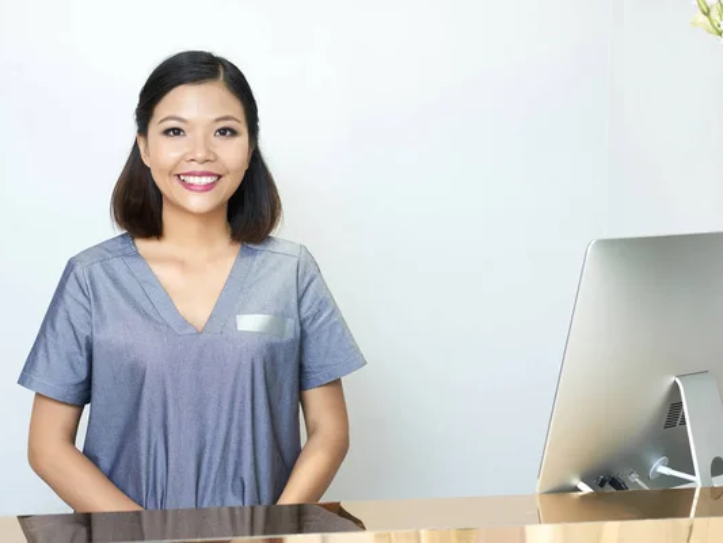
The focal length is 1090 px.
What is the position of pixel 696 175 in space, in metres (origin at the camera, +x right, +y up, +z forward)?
(0.86, 0.24, 2.79)

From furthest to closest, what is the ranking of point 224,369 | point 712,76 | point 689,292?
point 712,76 → point 224,369 → point 689,292

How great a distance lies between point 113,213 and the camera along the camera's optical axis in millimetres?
2142

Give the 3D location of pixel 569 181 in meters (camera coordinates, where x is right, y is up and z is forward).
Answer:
(0.60, 0.26, 3.17)

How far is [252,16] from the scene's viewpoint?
115 inches

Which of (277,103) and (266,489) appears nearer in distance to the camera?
(266,489)

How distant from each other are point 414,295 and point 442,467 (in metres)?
0.51

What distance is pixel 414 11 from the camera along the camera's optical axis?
9.94 feet

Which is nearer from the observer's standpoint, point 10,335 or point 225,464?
point 225,464

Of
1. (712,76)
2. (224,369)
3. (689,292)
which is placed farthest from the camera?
(712,76)

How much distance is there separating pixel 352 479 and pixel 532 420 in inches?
22.3

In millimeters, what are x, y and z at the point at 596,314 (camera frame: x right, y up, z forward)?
(290, -53, 1349)

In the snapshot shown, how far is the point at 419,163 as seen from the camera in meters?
3.06

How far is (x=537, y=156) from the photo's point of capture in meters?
3.14

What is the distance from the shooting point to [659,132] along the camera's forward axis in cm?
296

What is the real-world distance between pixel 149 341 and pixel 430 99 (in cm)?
134

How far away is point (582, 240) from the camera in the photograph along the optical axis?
3194 millimetres

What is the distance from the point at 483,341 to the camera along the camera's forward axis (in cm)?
315

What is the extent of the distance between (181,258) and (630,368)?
100 cm

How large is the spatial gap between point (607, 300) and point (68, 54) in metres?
1.93

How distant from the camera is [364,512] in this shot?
43.7 inches

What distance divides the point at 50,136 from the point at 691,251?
192cm
